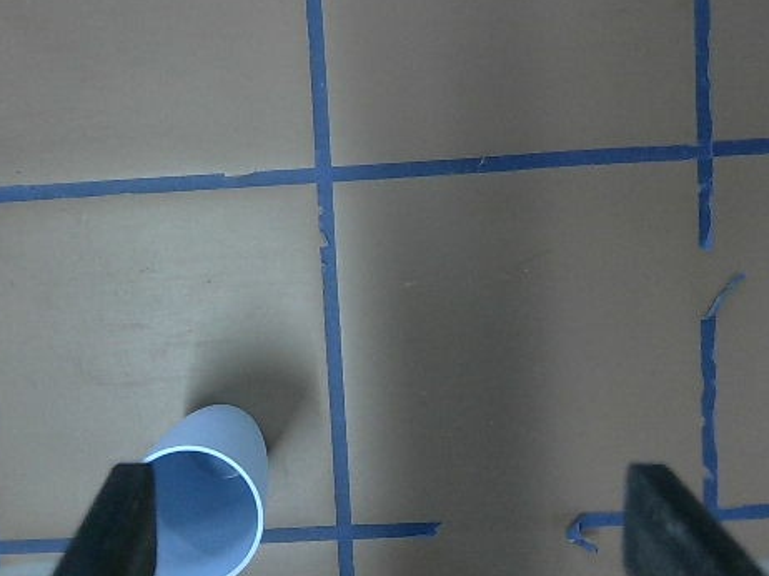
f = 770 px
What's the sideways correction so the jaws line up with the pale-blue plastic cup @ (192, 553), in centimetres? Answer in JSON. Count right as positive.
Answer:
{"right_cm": -9.0}
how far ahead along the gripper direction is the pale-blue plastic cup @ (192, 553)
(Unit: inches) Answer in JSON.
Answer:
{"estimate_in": 10.7}
